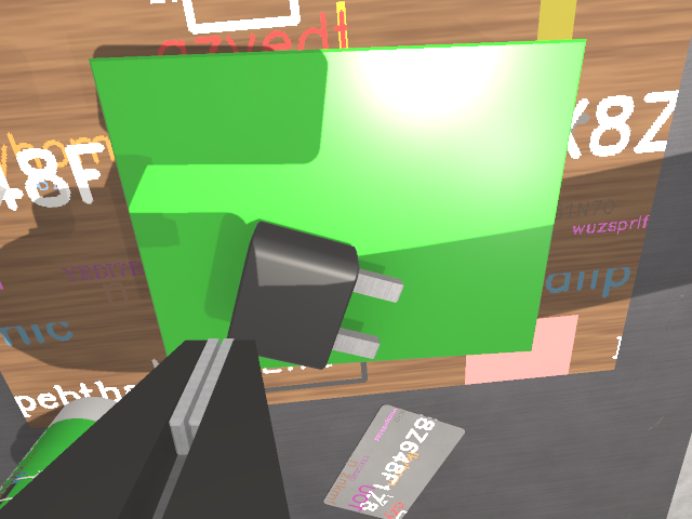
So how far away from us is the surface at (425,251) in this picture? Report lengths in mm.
133
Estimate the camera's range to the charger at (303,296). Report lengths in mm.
115
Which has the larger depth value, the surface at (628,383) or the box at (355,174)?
surface at (628,383)
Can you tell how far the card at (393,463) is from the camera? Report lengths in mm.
244
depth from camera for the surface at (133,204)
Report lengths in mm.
122
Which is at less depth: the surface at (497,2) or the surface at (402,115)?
surface at (402,115)
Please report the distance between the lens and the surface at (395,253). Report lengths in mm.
133
